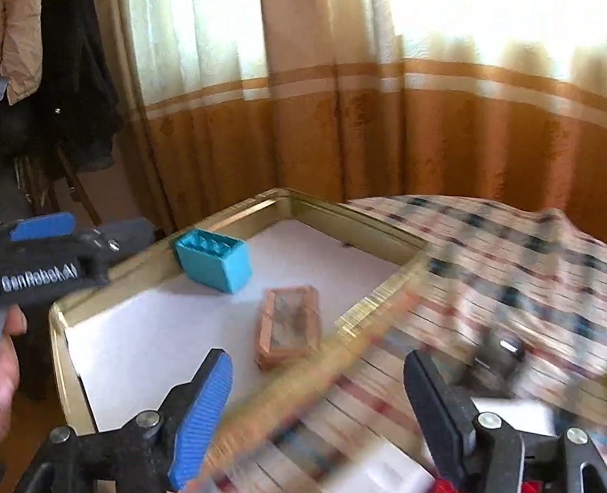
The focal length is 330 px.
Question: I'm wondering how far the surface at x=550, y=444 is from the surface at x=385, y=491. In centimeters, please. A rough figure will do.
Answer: about 10cm

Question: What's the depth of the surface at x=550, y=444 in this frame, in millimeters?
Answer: about 54mm

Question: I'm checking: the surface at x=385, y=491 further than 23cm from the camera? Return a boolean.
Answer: false

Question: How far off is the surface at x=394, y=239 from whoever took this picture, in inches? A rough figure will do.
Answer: about 11in

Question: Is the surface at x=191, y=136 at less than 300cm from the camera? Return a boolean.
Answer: true

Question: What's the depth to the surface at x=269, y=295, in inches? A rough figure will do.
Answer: about 10in

